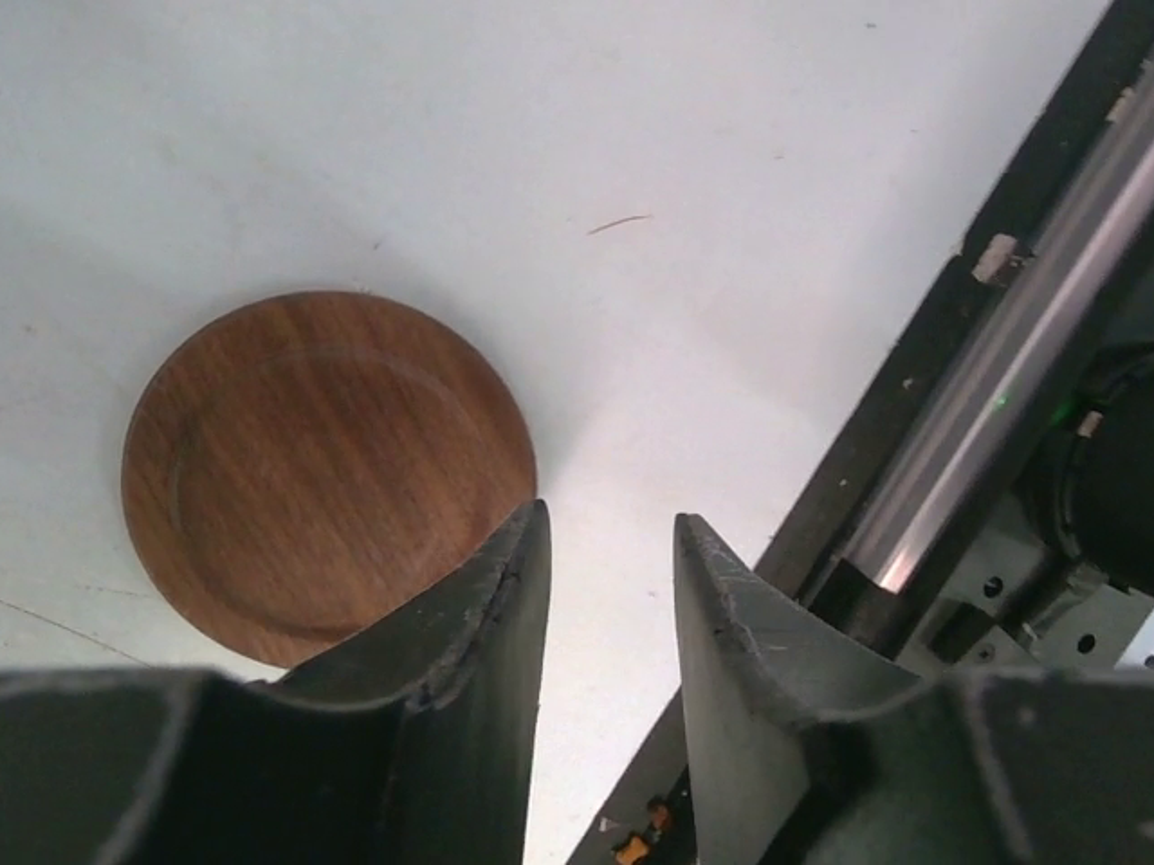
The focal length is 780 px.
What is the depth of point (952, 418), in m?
0.22
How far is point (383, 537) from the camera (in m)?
0.18
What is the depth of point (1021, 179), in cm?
21.2
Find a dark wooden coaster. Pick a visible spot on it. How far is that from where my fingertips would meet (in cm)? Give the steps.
Where the fingertips would meet: at (604, 526), depth ≈ 14.9 cm
Dark wooden coaster: at (332, 467), depth ≈ 17.5 cm
Ahead = object depth - fingertip depth = 17.5 - 14.9 = 2.6 cm
Right of the fingertips ≈ -6.2 cm
Down from the fingertips ≈ -1.0 cm
Total distance = √(ahead² + right² + down²) = √(2.6² + (-6.2)² + (-1.0)²) = 6.8 cm
